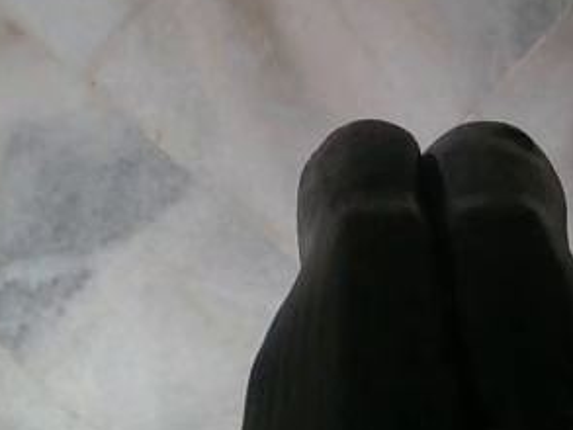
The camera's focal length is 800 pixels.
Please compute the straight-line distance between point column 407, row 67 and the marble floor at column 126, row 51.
238 mm

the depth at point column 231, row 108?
662 mm

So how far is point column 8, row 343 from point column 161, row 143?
233 mm

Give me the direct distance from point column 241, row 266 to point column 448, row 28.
257 mm

